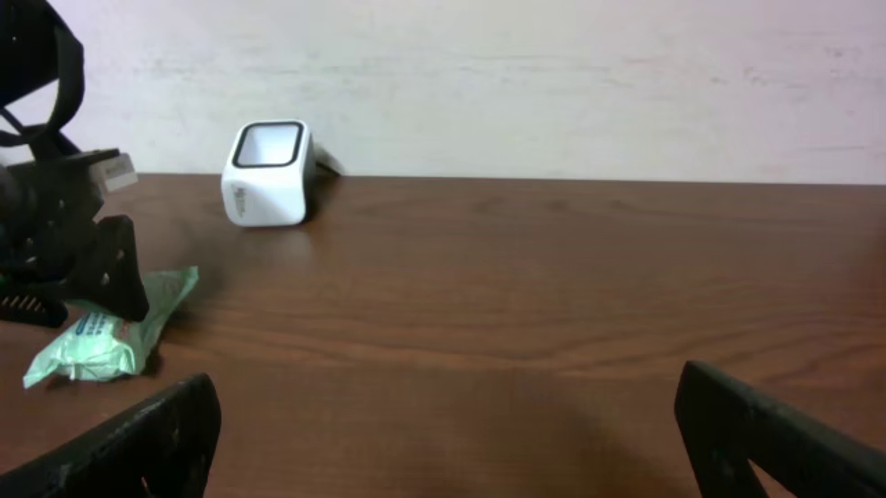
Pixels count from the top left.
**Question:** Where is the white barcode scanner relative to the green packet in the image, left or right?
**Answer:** right

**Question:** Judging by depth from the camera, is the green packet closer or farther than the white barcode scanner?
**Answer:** closer

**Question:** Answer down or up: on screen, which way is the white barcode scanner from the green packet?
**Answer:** up

